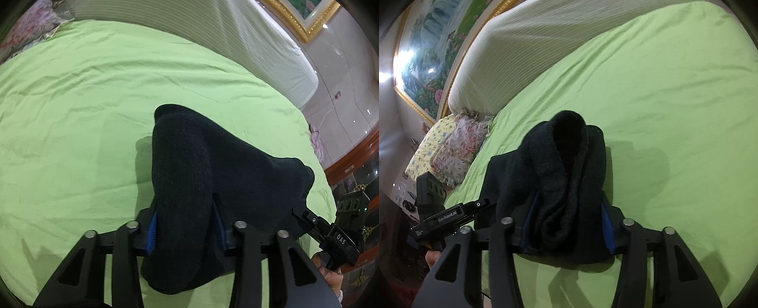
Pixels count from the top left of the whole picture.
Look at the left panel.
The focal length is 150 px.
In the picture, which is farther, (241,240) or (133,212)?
(133,212)

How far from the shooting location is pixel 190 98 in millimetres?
242

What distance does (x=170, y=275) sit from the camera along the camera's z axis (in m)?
0.073

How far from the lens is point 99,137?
0.148 metres

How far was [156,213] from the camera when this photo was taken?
0.302 feet

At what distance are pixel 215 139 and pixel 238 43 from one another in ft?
1.692

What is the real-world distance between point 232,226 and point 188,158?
0.179 feet

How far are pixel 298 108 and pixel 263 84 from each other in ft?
1.431

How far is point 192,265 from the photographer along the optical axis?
0.255 ft

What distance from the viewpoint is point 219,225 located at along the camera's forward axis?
78 mm

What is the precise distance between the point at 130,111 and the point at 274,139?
330mm

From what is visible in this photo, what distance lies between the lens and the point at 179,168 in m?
0.101

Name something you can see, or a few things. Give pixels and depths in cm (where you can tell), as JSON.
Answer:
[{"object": "wooden cabinet", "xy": [355, 165]}, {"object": "green bed sheet", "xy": [70, 118], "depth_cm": 13.8}, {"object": "black pants", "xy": [213, 165]}, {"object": "white ribbed headboard cushion", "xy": [249, 42], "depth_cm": 39.4}]

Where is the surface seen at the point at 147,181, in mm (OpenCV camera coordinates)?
(-43, 25, 154)

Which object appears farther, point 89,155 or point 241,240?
point 89,155

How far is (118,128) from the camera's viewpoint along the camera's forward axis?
163mm

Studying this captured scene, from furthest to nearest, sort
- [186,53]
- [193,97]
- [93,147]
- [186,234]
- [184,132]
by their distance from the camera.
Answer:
[186,53] → [193,97] → [93,147] → [184,132] → [186,234]

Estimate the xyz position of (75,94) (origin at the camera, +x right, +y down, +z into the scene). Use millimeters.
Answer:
(-165, -95, 152)
